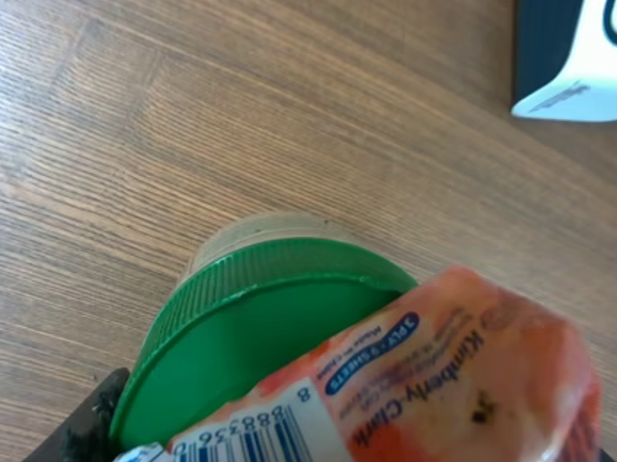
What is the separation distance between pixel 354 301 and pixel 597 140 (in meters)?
0.29

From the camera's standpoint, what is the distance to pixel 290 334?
77 mm

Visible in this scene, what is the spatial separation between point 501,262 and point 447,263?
37 millimetres

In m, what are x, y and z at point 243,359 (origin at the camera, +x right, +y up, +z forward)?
(-0.010, -0.021, 0.076)

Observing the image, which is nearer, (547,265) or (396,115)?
(396,115)

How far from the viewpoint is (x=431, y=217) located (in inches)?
10.76

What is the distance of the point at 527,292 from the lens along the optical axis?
29.2cm

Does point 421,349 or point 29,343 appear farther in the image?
point 29,343

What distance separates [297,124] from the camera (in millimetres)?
253

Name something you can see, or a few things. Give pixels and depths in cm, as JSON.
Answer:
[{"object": "green lid", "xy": [239, 330], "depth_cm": 7.6}]

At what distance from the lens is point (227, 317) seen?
0.251ft

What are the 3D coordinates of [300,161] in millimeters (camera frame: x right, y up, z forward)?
(-4, 37, 254)

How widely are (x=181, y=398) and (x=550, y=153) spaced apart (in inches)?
11.28

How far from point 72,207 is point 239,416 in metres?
0.19

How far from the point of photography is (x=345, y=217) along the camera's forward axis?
261 millimetres

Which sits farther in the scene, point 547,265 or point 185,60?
point 547,265

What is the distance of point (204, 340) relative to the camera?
0.08m

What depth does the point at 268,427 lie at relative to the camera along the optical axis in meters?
0.07
